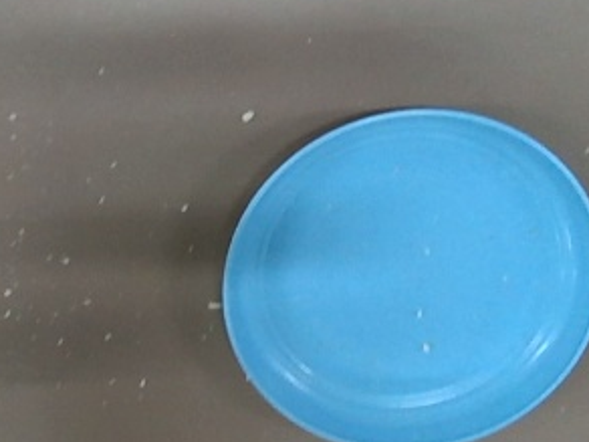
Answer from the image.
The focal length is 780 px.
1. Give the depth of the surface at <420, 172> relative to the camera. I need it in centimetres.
41.5 centimetres.
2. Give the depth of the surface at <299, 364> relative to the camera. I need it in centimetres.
44.8 centimetres.
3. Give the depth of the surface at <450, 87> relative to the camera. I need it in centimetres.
41.1 centimetres.
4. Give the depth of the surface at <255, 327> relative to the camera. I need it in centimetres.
43.3 centimetres.
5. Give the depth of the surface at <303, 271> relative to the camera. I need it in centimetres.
43.2 centimetres.
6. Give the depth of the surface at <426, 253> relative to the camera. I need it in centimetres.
43.4 centimetres.
